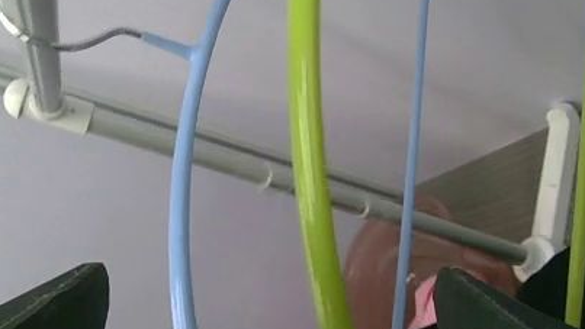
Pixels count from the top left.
> Which way, and how far, should the hand shift sideways to be centered on the silver hook near <19, 31>?
left: 0.111 meters
> Moving forward 0.1 meters along where it's aimed, does the hand stay short of the silver hook near <19, 31>? Return a boolean.
true
